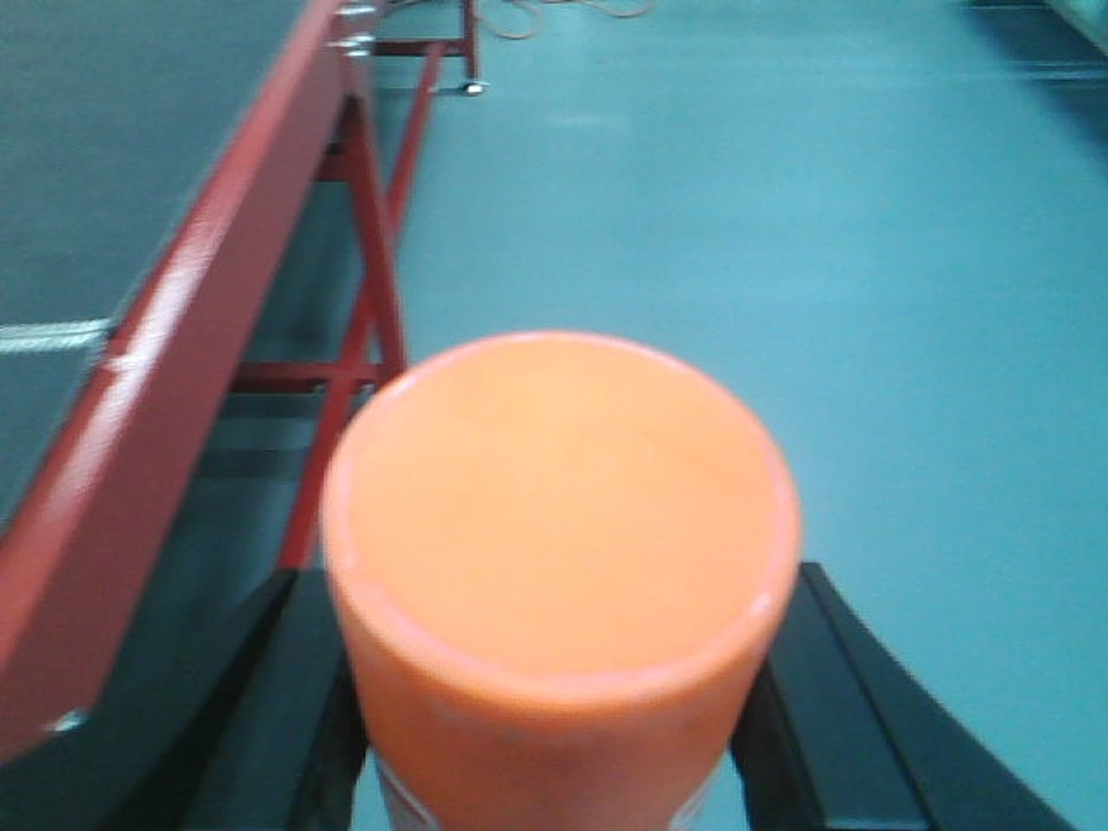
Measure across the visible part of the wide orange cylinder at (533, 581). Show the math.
True span ≈ 4.8 cm
Endpoints: (331, 581), (792, 581)
Apparent span = 792 − 331 = 461 px
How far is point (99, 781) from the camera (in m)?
0.077
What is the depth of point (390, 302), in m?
1.385
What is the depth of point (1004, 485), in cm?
144.4
